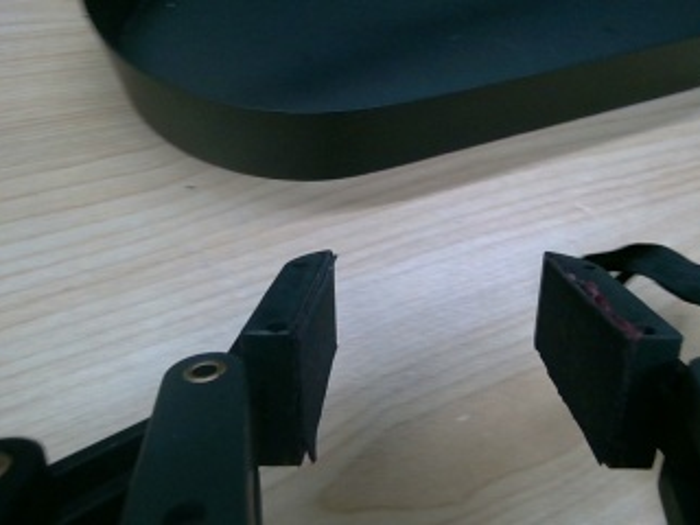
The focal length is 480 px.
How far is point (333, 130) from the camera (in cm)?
14.0
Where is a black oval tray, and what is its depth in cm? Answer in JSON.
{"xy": [309, 90], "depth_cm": 17.8}
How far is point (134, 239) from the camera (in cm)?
14.3
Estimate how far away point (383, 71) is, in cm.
18.7
